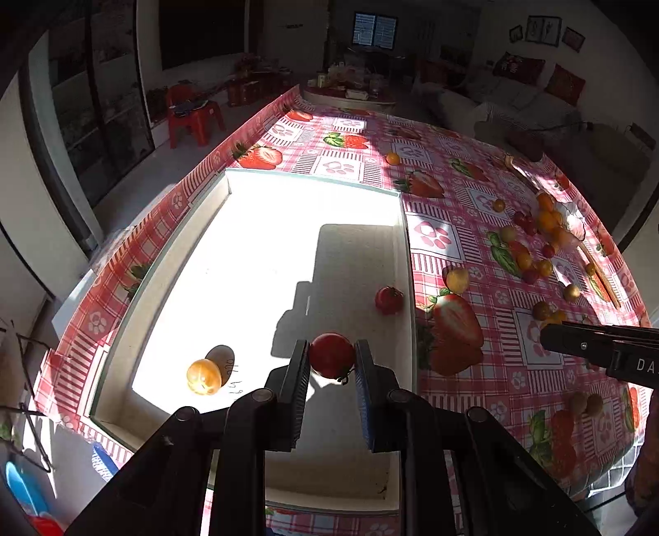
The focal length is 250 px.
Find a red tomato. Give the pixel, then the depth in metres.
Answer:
[330,355], 0.111 metres

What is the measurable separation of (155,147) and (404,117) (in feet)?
7.622

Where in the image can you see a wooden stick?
(609,289)

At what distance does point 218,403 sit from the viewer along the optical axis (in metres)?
0.148

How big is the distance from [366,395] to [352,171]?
0.338m

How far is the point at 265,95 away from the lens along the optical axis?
262.9 centimetres

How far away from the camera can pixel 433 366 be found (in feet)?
0.602

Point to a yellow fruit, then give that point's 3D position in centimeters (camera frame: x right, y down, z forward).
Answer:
(203,376), at (-8.1, 6.0, 13.8)

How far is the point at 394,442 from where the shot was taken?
0.064 m

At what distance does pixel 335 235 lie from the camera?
0.256 metres

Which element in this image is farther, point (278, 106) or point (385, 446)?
point (278, 106)

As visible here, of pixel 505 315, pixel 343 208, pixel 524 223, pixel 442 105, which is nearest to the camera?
pixel 505 315

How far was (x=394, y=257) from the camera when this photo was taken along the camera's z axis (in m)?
0.245

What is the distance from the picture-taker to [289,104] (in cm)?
49.1

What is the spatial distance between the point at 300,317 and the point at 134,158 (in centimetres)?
205.6

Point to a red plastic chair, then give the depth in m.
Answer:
(194, 116), 1.406 m

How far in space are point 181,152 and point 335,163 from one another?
1828 millimetres

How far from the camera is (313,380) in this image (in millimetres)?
167

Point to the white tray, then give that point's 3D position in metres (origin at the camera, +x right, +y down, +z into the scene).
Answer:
(214, 215), at (-0.133, -0.076, 0.260)

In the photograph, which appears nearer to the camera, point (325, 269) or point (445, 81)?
point (325, 269)

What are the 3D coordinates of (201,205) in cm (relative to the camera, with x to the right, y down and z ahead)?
(-13.4, -7.8, 22.9)

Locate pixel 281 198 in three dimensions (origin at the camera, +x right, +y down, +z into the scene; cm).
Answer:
(-5.9, -9.8, 28.5)
